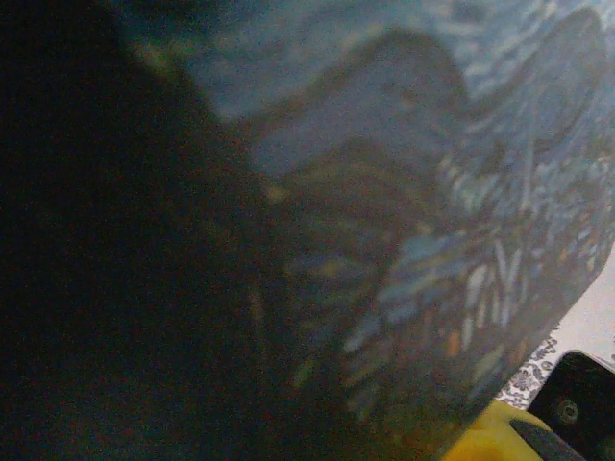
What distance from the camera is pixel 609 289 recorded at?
53.1 cm

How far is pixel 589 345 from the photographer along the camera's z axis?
525 millimetres

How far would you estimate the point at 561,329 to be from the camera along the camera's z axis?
0.550 metres
